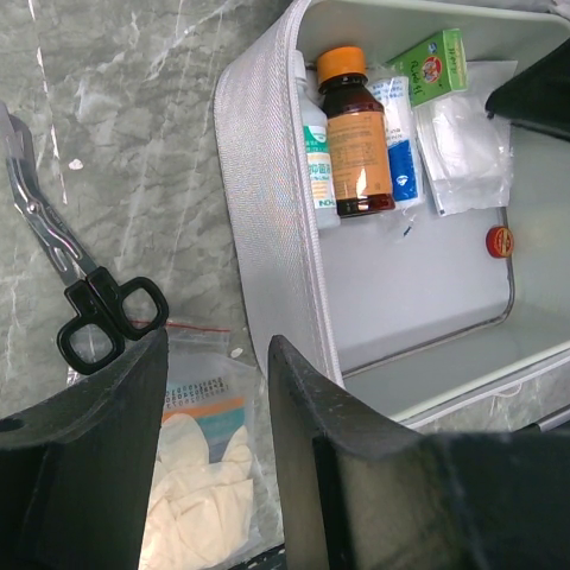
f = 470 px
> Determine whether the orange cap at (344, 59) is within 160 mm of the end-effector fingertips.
no
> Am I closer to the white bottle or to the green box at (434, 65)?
the white bottle
